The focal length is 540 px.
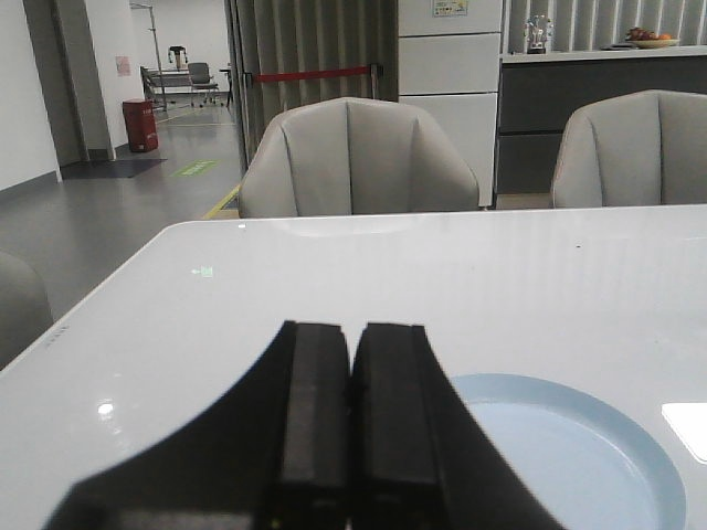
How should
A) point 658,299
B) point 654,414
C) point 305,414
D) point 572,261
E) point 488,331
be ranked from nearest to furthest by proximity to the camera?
point 305,414 → point 654,414 → point 488,331 → point 658,299 → point 572,261

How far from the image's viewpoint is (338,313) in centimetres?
58.1

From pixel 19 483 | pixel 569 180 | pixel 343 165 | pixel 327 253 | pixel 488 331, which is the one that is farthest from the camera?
pixel 343 165

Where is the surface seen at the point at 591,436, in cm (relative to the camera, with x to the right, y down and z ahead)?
(16.6, 13.8, 38.3)

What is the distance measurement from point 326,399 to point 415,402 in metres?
0.015

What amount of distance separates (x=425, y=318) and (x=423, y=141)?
63.3 centimetres

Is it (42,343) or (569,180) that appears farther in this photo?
(569,180)

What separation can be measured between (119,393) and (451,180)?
772mm

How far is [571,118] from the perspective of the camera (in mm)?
1068

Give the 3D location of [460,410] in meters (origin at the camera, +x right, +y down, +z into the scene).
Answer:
(0.017, 0.027, 0.086)

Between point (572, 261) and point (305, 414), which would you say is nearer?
point (305, 414)

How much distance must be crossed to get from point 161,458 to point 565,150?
3.482ft

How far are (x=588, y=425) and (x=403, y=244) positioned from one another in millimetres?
407

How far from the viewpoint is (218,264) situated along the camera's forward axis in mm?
732

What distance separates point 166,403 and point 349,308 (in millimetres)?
215

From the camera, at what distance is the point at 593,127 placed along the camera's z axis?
40.87 inches

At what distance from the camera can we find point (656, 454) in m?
0.364

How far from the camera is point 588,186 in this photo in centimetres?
101.3

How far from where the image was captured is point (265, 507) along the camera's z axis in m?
0.065

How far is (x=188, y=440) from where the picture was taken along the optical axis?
0.074 meters

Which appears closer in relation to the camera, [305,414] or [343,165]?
[305,414]

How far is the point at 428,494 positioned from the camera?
0.069 m

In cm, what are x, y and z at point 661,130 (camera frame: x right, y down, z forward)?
(59.2, -21.1, 105.5)
